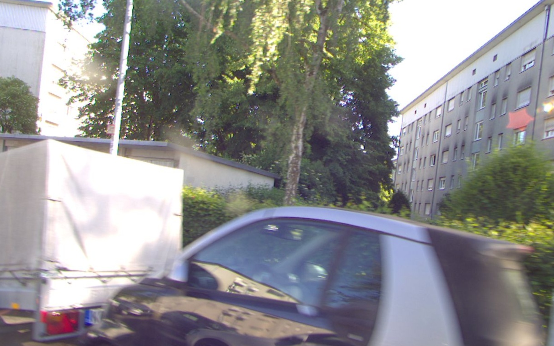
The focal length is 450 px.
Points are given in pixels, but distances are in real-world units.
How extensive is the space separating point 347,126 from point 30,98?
24.9 m

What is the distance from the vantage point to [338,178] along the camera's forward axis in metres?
25.7

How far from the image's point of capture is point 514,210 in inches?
249

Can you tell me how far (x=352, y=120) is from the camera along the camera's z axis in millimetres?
30805

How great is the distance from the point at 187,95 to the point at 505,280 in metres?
29.1

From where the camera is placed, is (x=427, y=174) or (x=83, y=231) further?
(x=427, y=174)

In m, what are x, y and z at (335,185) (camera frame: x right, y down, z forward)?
(3.32, 0.72, 25.67)

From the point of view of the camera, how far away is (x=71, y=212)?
315 centimetres

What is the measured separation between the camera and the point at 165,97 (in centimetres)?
2898

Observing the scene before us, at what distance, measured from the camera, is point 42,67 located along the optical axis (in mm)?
43318

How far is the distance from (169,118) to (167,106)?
560cm

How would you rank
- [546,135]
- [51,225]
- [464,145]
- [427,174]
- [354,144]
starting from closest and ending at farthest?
1. [51,225]
2. [354,144]
3. [546,135]
4. [464,145]
5. [427,174]

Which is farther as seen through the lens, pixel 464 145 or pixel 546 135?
pixel 464 145

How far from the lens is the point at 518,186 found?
21.2 feet

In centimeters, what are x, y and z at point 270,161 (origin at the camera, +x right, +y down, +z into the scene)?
(-31, -51, 2162)

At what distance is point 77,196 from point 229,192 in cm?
1353

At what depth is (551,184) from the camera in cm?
645

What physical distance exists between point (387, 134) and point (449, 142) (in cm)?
1711

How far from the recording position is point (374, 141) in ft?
98.4

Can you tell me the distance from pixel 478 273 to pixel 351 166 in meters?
26.5

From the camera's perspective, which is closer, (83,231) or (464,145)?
(83,231)

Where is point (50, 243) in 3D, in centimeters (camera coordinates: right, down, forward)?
(-150, 45, 301)

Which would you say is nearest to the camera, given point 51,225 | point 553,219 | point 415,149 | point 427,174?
point 51,225
